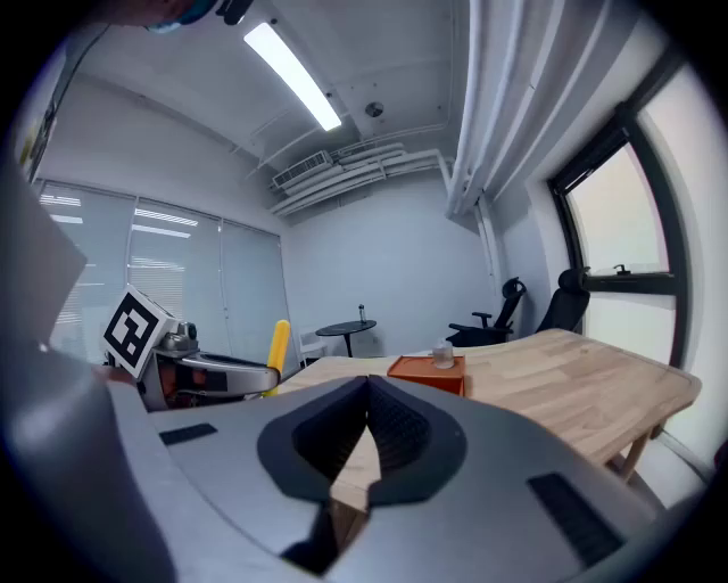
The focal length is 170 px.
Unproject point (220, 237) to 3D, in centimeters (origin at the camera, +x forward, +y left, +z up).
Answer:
(176.3, 186.2, 68.3)

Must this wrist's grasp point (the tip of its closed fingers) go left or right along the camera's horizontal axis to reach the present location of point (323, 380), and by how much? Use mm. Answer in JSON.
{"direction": "left", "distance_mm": 182}

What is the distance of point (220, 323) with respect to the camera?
1.68 meters

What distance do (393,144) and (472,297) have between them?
2.31m

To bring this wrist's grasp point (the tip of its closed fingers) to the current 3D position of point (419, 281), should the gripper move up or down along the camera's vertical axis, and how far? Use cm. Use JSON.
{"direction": "up", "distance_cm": 17.7}

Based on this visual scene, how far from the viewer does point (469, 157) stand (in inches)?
39.76

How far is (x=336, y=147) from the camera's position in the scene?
7.162 ft

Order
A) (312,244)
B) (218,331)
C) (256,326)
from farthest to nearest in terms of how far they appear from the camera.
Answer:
1. (312,244)
2. (256,326)
3. (218,331)

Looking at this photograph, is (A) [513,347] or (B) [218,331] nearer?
(A) [513,347]

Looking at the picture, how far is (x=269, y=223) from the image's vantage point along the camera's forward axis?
2.54m

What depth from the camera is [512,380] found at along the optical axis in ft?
1.35

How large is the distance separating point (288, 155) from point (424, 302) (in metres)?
3.06

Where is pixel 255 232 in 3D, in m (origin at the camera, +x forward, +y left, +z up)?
(2.296, 1.686, 0.885)

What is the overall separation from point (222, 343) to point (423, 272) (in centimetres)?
272.4

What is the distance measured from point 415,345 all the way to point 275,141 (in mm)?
3570

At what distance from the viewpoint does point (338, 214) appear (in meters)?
2.66

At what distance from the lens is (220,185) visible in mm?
1698

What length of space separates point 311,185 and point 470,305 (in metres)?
2.85

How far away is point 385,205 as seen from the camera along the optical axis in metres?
2.43

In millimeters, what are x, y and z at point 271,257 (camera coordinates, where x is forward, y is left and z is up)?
(2563, 1533, 534)

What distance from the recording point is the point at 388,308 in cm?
243.4

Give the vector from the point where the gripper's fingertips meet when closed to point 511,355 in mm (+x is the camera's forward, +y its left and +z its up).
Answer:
(451, -602, -213)

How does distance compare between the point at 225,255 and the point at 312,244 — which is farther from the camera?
the point at 312,244

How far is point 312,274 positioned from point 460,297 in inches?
89.39

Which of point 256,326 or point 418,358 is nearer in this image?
point 418,358

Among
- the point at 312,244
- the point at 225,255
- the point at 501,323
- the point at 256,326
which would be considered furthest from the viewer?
the point at 312,244

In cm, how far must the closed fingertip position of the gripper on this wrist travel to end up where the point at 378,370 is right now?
69.8
